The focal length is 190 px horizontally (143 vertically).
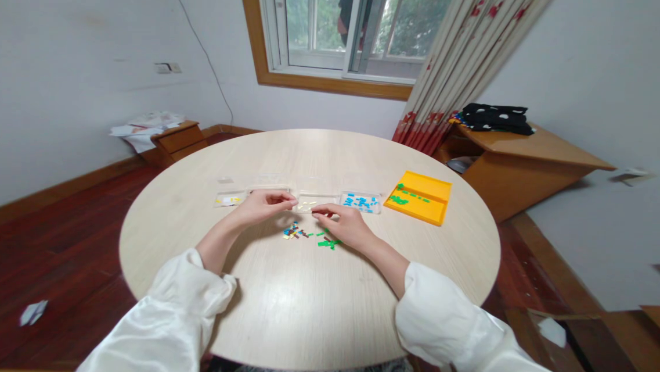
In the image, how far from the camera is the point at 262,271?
300 mm

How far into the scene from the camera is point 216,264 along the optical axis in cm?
25.4

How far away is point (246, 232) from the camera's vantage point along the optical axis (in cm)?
35.2

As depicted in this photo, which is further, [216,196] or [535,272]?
[535,272]

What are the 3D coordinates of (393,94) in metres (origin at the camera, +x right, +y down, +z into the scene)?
(0.531, -1.021, 1.547)

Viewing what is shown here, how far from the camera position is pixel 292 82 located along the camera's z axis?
1.560 m

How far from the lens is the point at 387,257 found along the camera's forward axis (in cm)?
28.0

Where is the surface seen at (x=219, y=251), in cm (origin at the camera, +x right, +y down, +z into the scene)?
(-15.4, 12.0, 25.6)

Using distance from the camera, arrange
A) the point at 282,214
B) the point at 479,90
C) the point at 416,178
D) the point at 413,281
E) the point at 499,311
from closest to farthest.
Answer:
1. the point at 413,281
2. the point at 282,214
3. the point at 416,178
4. the point at 499,311
5. the point at 479,90

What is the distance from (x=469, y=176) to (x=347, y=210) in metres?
1.182

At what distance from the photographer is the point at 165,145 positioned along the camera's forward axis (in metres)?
1.327

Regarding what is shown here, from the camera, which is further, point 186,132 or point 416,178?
point 186,132

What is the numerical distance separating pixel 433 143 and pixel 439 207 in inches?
60.53

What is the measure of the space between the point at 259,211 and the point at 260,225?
0.321ft

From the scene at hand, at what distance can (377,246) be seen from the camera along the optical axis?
0.286 metres

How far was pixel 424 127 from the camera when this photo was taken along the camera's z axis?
159.0cm

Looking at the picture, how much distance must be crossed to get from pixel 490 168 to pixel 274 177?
3.883 feet

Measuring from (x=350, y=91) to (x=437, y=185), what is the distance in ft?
4.804

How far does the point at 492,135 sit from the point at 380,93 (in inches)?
36.34

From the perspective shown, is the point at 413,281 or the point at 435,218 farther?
the point at 435,218

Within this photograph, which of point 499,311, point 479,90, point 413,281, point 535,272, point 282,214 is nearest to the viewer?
point 413,281

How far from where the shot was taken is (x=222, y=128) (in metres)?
2.345

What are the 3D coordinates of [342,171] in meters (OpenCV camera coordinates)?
(0.036, -0.058, 0.541)
